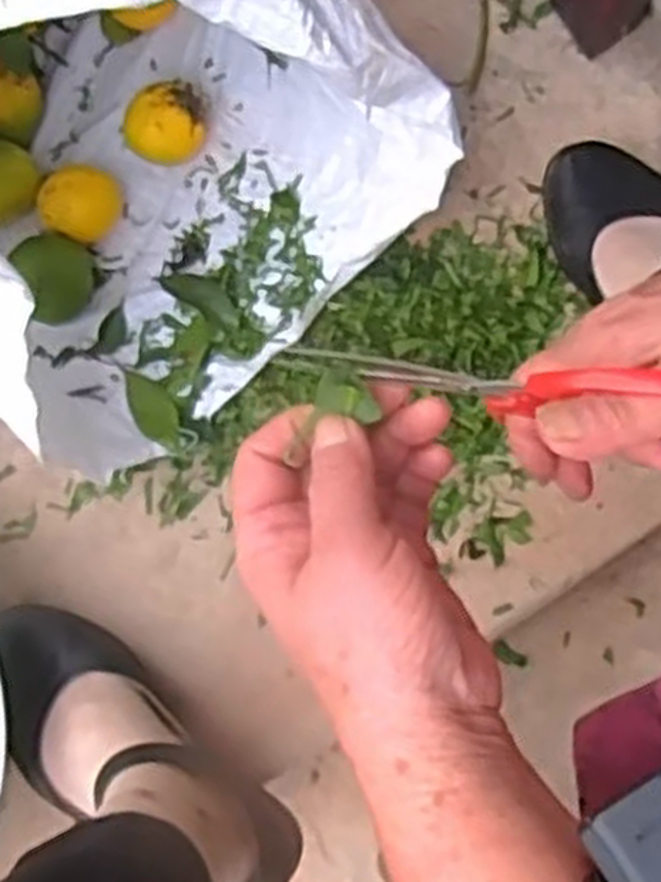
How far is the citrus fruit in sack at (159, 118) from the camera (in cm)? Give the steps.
Edges: (121, 124), (206, 124)
Real size ~ 5.9 cm
Apparent size = 206 - 121 = 85 px
Focal length ~ 1080 px
Distance = focal length * real size / apparent size = 1080 * 5.9 / 85 = 75.0 cm
